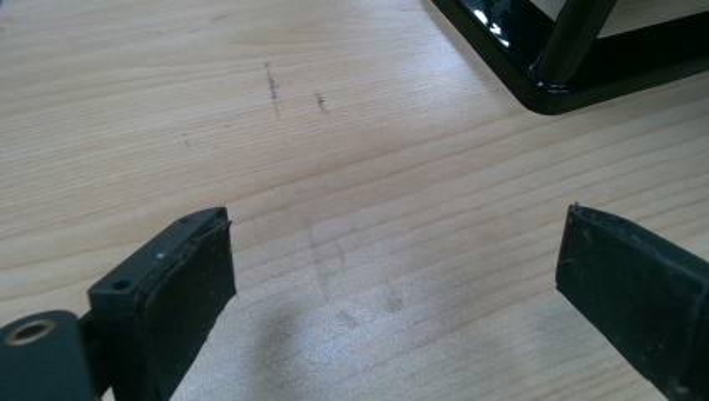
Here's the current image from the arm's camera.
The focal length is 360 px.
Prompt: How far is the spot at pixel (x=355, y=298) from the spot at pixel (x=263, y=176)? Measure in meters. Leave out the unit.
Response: 0.063

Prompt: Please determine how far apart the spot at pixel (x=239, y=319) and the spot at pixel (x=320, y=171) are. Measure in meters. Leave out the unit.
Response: 0.064

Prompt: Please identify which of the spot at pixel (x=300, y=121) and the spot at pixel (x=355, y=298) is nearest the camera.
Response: spot at pixel (x=355, y=298)

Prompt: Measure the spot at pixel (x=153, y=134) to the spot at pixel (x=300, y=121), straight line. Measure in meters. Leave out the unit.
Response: 0.067

